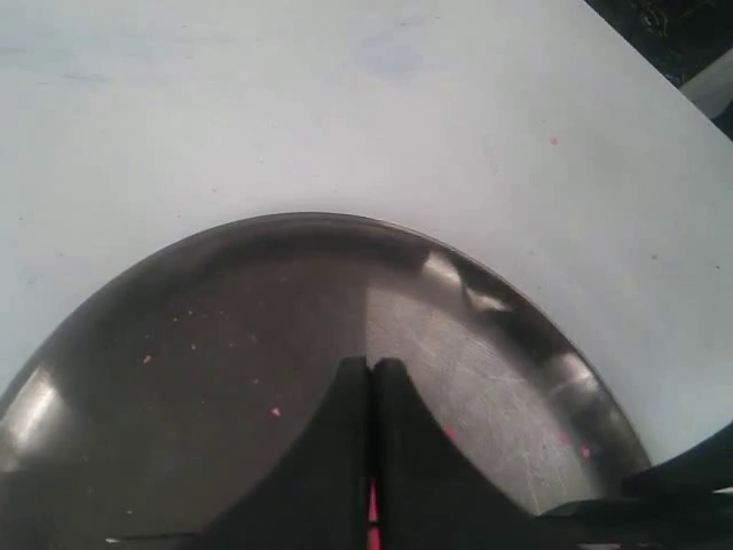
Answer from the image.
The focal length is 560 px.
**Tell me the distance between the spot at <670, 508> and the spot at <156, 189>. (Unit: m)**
Approximately 0.230 metres.

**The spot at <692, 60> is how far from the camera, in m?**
That's 2.581 metres.

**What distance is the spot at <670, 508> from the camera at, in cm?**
It's about 20.4 centimetres away.

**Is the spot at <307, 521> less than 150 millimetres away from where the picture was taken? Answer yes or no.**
Yes.

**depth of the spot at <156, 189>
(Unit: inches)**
Somewhere near 9.2 inches.

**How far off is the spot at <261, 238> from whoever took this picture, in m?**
The camera is 0.228 metres from the spot at <261, 238>.

